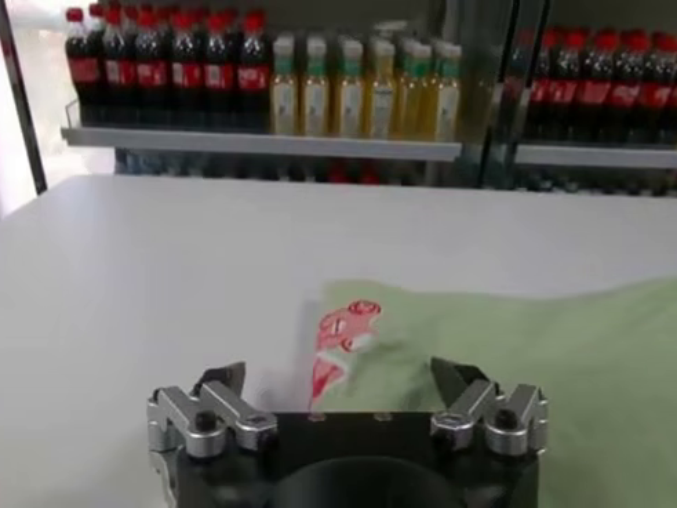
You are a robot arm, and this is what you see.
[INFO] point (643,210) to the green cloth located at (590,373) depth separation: 24.8 cm
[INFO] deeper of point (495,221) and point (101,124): point (101,124)
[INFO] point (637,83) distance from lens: 103.6 cm
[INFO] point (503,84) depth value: 90.6 cm
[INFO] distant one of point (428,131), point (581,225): point (428,131)
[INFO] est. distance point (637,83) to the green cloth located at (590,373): 101.8 cm
